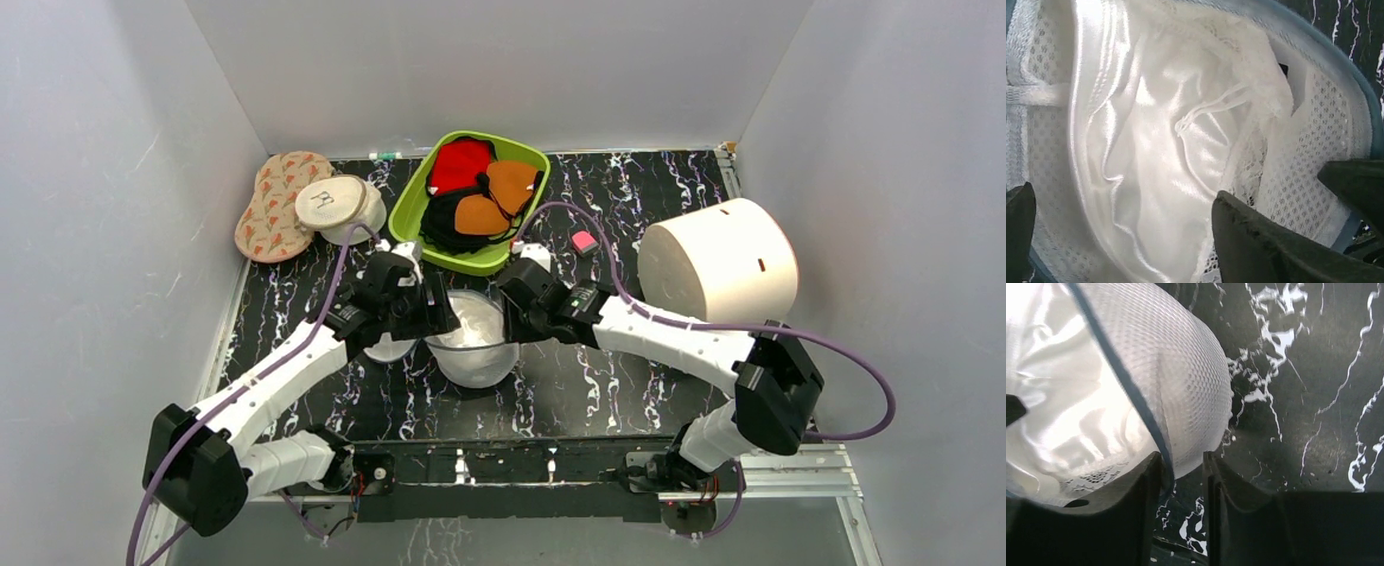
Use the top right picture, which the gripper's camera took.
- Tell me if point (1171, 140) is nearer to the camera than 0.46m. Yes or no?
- Yes.
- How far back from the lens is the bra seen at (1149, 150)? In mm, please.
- I'd estimate 192mm.
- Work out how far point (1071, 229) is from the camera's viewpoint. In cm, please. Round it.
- The depth is 16cm.
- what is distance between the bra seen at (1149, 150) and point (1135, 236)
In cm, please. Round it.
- Approximately 4cm.
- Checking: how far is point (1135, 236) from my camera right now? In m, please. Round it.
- 0.18m or so.
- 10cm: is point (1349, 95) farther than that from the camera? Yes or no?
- Yes.
